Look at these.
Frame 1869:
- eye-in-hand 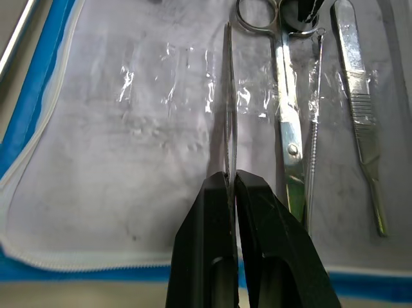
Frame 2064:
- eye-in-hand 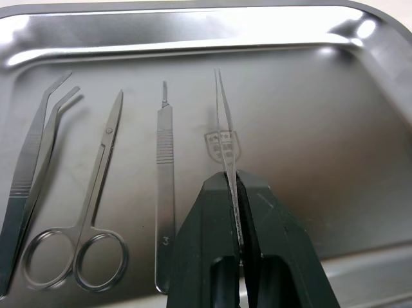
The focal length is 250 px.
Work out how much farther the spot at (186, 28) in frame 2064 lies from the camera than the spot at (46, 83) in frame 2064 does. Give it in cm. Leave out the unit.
2.2

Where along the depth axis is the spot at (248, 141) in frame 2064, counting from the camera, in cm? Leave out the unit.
12.9

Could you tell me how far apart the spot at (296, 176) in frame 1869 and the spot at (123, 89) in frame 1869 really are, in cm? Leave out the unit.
8.1

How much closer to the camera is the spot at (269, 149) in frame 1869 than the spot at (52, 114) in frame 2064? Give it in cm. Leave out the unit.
2.8

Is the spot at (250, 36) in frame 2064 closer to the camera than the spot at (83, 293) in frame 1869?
no

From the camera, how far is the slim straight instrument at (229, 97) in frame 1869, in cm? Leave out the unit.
11.2

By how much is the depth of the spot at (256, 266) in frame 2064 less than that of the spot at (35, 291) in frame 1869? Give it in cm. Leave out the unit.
2.7

